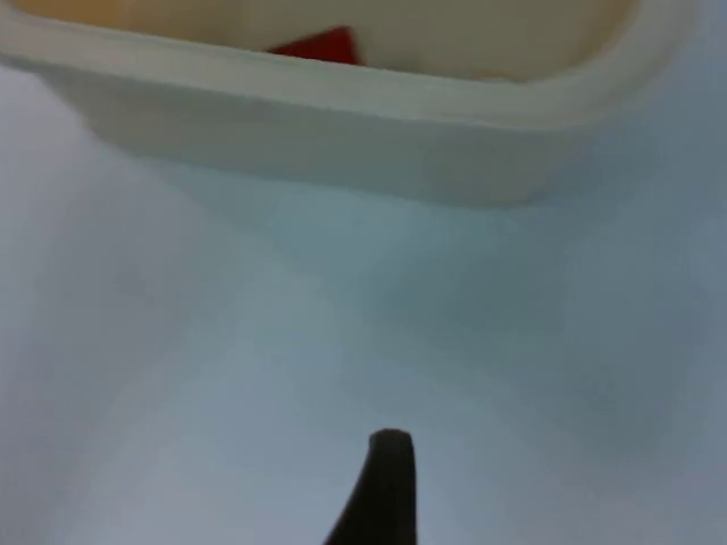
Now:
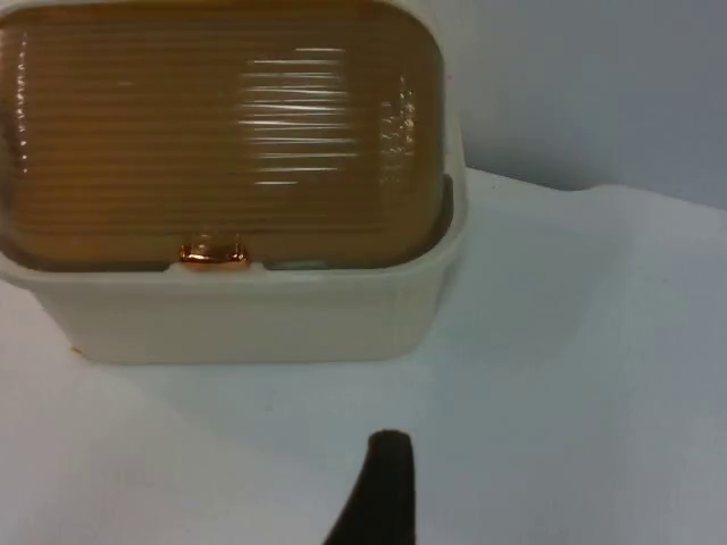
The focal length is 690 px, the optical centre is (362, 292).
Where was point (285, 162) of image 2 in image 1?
out of view
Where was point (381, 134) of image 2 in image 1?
out of view
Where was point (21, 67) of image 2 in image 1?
out of view
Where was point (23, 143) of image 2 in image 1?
out of view
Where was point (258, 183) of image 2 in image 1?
out of view
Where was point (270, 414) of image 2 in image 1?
[327, 228]
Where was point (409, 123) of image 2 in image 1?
out of view
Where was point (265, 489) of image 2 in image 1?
[325, 327]
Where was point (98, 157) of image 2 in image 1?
out of view
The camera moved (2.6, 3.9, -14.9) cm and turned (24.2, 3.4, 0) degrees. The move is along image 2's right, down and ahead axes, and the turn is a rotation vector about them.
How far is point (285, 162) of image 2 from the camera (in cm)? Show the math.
Match in image 1: out of view, so can't triangulate
Depth ~ 43.6 cm
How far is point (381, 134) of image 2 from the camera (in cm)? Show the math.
Match in image 1: out of view, so can't triangulate
Depth ~ 44.0 cm
